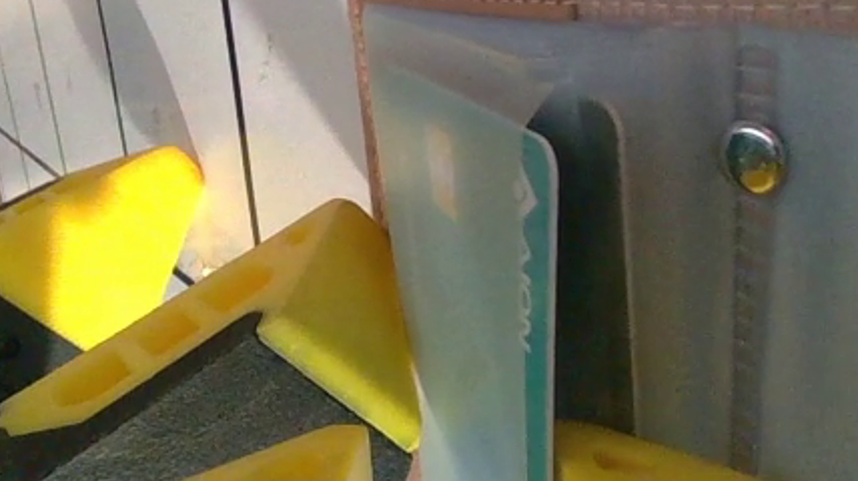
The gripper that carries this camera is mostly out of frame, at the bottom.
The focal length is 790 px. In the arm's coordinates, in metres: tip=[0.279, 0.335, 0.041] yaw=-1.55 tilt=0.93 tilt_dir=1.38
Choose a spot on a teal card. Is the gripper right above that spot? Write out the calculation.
Teal card: pixel (486, 323)
Going straight down, the gripper lands at: (482, 447)
Offset right in the image ≈ 0.000 m
Offset up in the image ≈ 0.017 m
Image right, in the arm's axes = (cos(yaw), sin(yaw)) = (cos(-1.55), sin(-1.55)) = (0.021, -1.000)
Image up, in the arm's axes = (-sin(yaw), cos(yaw)) = (1.000, 0.021)
Move = offset right · image right + offset up · image up = 0.000 · (0.021, -1.000) + 0.017 · (1.000, 0.021) = (0.017, 0.000) m
Target = tip + move = (0.279, 0.335) + (0.017, 0.000) = (0.296, 0.335) m
Distance to move = √(0.017² + 0.000²) = 0.017 m
Lined up (within 0.02 m)? 0.017 < 0.02, so yes
